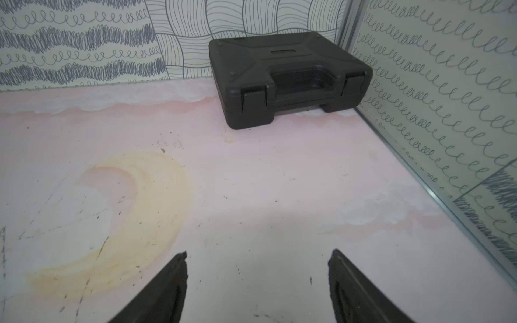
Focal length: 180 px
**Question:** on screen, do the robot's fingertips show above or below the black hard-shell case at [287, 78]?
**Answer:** The robot's fingertips appear below the black hard-shell case at [287, 78] in the image.

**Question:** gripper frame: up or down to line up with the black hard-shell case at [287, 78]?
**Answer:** Go up.

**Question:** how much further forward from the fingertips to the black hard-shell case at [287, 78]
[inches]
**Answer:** It's 9.8 inches.

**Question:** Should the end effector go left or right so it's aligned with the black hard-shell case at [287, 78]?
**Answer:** Right, no doubt.

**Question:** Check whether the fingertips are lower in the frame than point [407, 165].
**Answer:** Yes.

